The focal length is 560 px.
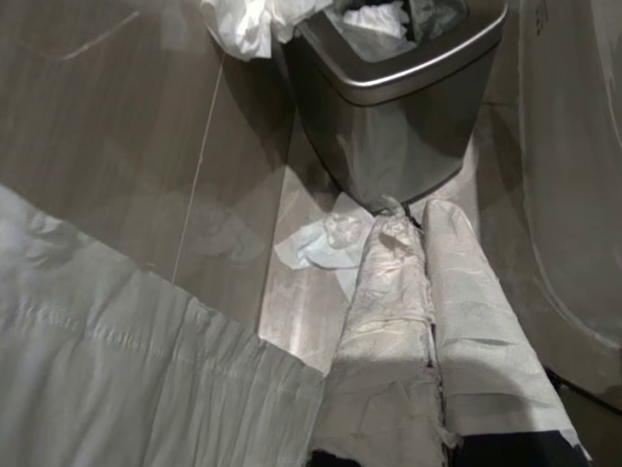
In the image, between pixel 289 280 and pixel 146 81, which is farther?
pixel 289 280

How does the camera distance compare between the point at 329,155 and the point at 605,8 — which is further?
the point at 329,155

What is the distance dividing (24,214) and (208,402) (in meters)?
0.16

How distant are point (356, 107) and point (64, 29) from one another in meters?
0.27

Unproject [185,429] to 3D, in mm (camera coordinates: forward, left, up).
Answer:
(242, 54, -85)

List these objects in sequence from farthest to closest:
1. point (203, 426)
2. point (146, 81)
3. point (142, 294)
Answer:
point (146, 81)
point (203, 426)
point (142, 294)

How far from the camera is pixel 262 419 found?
0.36 metres

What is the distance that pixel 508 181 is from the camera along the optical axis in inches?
29.36

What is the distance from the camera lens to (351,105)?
49.9cm

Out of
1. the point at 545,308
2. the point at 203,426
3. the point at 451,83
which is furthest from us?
the point at 545,308

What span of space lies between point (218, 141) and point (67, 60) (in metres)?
0.23

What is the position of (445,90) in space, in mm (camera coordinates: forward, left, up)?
(523, -130, 136)

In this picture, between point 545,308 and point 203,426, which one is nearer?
point 203,426

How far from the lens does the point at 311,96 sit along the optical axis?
0.59 meters

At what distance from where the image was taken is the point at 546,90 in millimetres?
666

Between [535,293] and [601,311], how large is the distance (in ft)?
0.29

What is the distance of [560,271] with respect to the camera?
66.2cm

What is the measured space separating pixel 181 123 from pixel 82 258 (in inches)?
11.36

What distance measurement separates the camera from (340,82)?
18.96 inches

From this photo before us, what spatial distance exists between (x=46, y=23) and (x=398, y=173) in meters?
0.45

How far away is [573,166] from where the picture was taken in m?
0.57

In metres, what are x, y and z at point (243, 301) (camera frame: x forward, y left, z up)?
(0.643, 0.075, -0.079)

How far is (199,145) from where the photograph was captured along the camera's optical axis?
47.1cm
